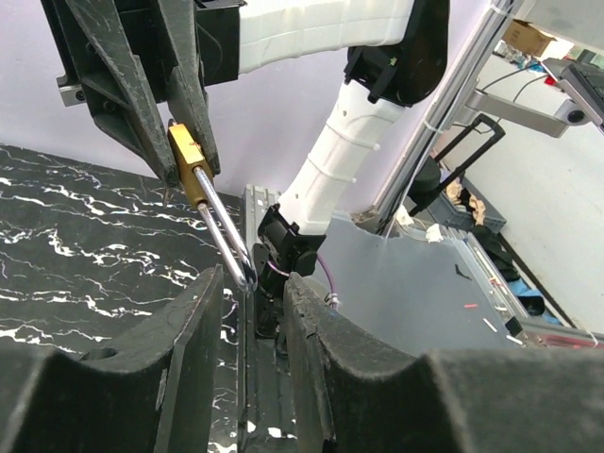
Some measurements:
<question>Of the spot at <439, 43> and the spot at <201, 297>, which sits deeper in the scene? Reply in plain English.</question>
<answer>The spot at <439, 43>, it's more distant.</answer>
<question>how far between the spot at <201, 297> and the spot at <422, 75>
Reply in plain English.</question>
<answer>Somewhere around 405 millimetres.</answer>
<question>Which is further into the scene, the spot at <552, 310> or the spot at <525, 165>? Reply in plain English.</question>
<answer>The spot at <525, 165> is the farther one.</answer>
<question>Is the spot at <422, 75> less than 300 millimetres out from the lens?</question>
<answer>no</answer>
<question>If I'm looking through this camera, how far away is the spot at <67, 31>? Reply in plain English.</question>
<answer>Roughly 177 millimetres.</answer>
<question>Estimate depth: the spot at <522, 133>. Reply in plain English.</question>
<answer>The spot at <522, 133> sits about 2963 millimetres away.</answer>
